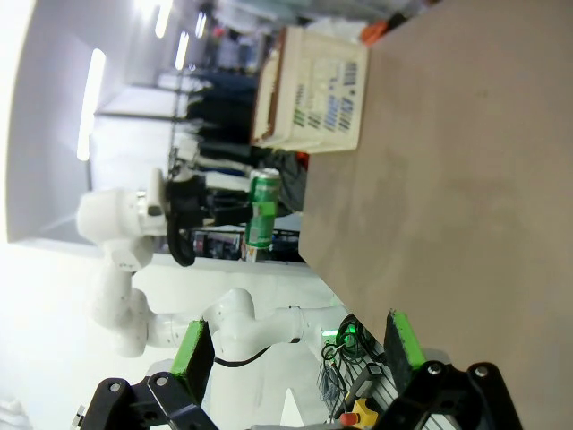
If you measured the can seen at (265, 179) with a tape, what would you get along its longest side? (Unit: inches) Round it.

about 6 inches

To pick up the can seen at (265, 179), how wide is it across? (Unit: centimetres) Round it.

about 4 centimetres

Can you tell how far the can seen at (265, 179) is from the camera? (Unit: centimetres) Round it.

about 55 centimetres

